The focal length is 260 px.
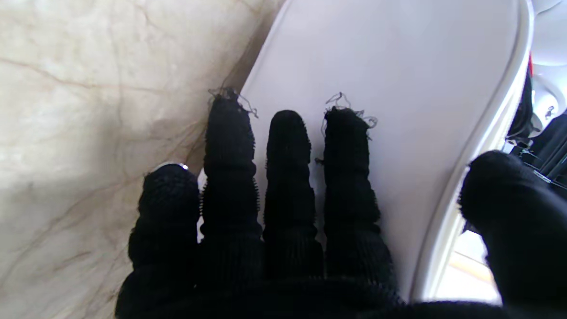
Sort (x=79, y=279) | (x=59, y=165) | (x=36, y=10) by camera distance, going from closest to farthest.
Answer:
(x=36, y=10), (x=59, y=165), (x=79, y=279)

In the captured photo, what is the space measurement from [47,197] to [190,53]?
9.0 cm

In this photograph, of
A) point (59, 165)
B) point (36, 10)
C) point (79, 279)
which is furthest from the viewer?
point (79, 279)

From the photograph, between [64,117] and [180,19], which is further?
[180,19]

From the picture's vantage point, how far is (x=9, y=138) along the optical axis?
82 millimetres

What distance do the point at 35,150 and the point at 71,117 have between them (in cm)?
1.6

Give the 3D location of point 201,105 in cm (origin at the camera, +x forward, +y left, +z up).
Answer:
(16.0, 5.1, 3.3)

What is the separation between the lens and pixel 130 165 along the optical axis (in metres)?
0.132

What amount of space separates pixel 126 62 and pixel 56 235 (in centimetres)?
8.2

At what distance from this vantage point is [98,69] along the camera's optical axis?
0.098 meters

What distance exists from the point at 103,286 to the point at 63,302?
0.023 m

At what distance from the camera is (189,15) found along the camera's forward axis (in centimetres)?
12.3

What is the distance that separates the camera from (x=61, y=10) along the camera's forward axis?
80 mm

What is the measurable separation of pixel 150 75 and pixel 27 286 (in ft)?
0.355

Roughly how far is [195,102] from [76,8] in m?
0.075

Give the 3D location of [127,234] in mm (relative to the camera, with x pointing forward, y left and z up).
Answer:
(153, 93, -45)

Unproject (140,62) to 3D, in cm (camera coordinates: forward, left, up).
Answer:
(11.1, 6.2, 4.2)

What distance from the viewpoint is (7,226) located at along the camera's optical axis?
9.3 cm

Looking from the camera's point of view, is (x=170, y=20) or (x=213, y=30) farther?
(x=213, y=30)

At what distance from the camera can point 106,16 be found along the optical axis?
92mm

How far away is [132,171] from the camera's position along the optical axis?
0.134 meters

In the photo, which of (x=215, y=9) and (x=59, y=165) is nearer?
(x=59, y=165)

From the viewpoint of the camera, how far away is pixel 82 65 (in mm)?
92
